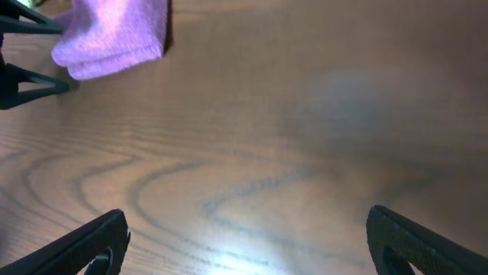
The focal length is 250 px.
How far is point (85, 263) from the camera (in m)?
0.075
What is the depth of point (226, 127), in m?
0.253
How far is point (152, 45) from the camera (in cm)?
30.6
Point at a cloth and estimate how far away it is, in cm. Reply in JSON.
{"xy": [114, 35], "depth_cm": 29.3}
